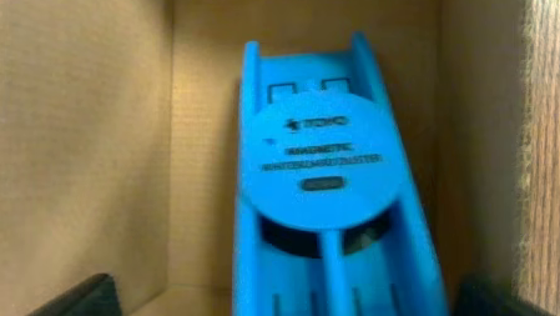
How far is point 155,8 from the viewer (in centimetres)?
19.2

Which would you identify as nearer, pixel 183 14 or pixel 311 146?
pixel 311 146

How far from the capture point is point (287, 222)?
106 mm

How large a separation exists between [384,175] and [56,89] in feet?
0.35

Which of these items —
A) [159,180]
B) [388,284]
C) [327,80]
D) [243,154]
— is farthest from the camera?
[159,180]

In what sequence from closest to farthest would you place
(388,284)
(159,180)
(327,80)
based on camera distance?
(388,284) → (327,80) → (159,180)

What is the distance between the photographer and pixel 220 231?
203 mm

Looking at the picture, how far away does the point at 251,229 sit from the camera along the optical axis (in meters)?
0.11

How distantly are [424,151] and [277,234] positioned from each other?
96mm

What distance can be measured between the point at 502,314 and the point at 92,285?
82 mm

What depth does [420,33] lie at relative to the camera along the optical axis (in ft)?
0.59

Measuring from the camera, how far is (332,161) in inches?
4.62

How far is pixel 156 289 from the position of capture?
0.19 m

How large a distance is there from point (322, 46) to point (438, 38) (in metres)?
0.05

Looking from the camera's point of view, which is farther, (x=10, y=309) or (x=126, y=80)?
(x=126, y=80)

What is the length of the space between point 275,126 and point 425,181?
8.5cm

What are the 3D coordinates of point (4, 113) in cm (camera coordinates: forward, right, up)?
(11.5, -7.7, 1.3)

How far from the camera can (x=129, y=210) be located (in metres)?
0.17

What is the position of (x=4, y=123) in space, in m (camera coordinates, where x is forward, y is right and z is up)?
(0.115, -0.078, 0.010)

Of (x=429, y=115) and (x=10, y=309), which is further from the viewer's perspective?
(x=429, y=115)

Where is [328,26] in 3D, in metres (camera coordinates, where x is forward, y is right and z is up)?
(0.190, 0.023, 0.062)

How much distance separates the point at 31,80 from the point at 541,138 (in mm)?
195

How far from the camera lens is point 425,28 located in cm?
17.9
